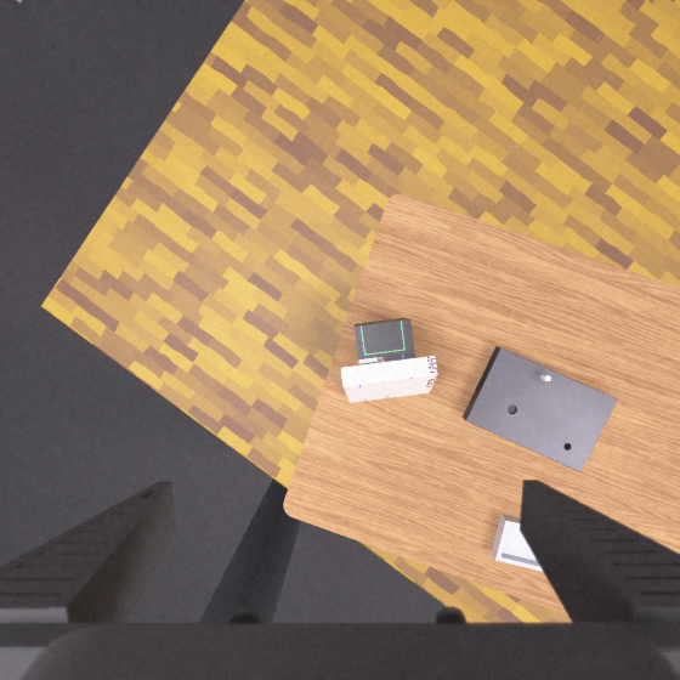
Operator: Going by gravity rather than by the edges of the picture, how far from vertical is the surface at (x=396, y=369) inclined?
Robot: 67 degrees
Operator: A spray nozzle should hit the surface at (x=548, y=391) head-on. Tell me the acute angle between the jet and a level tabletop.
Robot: 90 degrees
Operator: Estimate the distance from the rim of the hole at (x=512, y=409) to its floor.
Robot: 0.006 m
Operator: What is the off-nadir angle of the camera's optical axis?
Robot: 5 degrees
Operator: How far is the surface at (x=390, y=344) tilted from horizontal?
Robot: 0 degrees
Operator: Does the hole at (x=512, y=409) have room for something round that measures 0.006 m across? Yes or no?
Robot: yes
